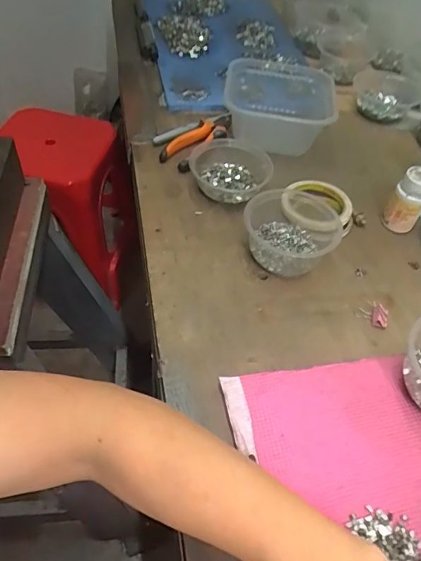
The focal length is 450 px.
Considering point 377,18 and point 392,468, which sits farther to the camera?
point 377,18

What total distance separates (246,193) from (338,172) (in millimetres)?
176

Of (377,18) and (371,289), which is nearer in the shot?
(371,289)

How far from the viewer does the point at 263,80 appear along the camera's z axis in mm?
770

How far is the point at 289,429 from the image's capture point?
1.374 feet

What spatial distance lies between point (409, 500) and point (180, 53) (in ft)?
2.86

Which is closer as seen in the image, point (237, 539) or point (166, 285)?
point (237, 539)

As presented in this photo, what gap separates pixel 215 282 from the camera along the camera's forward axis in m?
0.54

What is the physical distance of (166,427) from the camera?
0.31 meters

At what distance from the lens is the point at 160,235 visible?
58.0cm

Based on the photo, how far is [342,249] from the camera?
58.3 cm

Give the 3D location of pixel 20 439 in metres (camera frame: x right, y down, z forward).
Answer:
(-0.111, 0.092, 0.259)

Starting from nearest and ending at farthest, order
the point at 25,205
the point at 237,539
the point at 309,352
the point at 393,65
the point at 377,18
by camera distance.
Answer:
the point at 237,539
the point at 309,352
the point at 25,205
the point at 393,65
the point at 377,18

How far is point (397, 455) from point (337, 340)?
13.0cm

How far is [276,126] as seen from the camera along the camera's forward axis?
2.169ft

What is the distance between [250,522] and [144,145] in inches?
22.28

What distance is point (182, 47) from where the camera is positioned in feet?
3.00

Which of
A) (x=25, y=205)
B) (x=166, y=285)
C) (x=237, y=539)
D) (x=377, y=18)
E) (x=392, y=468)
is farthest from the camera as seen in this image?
(x=377, y=18)

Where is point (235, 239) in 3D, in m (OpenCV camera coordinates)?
(0.032, -0.052, 0.575)

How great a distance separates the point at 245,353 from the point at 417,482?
19.7 cm

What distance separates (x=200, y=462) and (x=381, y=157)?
0.62m

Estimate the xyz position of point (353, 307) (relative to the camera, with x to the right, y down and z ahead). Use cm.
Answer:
(17.0, 3.2, 53.1)

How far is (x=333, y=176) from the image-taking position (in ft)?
2.24
